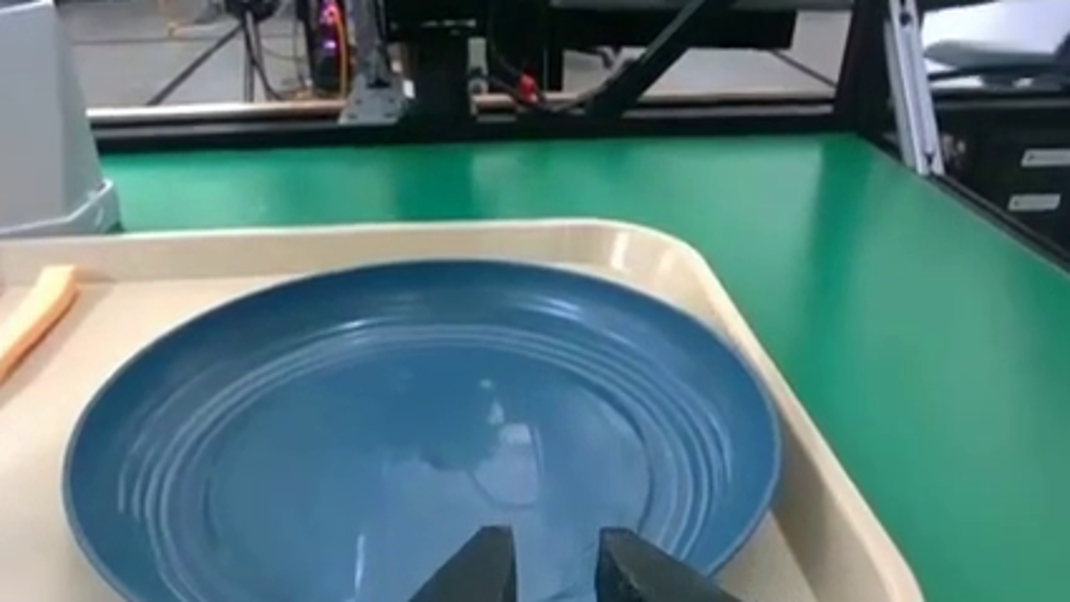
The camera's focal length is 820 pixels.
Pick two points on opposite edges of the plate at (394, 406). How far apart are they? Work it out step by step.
Real size ≈ 27.8 cm
Edges: (63, 480), (779, 444)
Size in pixels = √((779 - 63)² + (480 - 444)²) = 717 px
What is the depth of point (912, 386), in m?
0.445
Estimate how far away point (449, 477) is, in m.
0.378
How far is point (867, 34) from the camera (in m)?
0.825
